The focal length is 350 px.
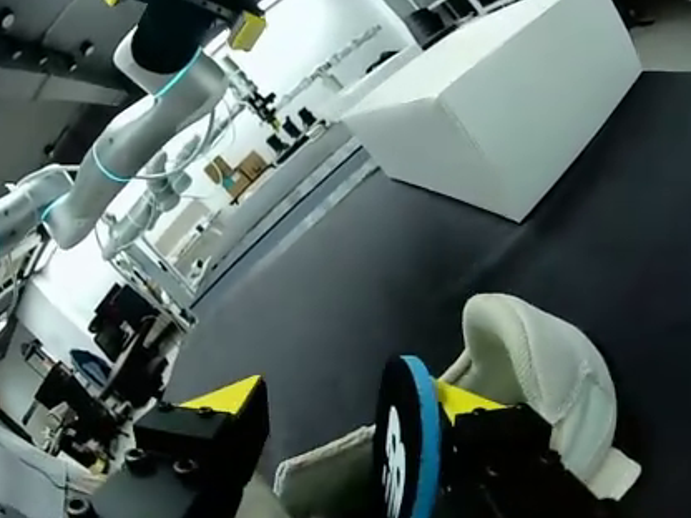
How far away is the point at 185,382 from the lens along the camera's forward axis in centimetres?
63.3

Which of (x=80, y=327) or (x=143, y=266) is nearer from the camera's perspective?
(x=143, y=266)

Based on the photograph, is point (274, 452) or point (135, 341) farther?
point (135, 341)

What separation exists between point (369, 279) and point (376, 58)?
4.515 m

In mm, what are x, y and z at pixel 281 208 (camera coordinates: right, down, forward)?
(-228, -181, 1224)

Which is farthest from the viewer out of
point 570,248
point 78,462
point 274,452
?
point 78,462

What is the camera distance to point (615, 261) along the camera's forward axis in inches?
7.51

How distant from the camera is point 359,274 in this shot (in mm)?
448

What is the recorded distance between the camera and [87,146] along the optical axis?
384.2 cm

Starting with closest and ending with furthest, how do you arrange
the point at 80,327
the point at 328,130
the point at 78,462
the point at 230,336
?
the point at 230,336 < the point at 328,130 < the point at 78,462 < the point at 80,327

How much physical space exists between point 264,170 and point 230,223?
7.676 feet

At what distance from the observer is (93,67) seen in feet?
9.489

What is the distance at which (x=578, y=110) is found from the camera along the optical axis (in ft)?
0.879

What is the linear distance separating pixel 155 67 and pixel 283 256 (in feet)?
1.739

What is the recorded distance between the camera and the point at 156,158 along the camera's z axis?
1177mm

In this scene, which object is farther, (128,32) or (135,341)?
(128,32)

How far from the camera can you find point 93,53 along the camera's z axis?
2.727 m

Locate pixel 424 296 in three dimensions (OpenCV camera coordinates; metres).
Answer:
(0.075, 0.035, 0.324)

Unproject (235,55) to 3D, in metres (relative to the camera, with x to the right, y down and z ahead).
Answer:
(-1.479, -2.717, 3.936)

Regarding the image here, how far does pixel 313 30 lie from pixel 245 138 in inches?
69.40

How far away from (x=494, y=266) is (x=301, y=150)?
223.7cm

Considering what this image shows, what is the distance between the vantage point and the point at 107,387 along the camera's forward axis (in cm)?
149.6

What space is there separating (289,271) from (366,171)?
11.39 inches
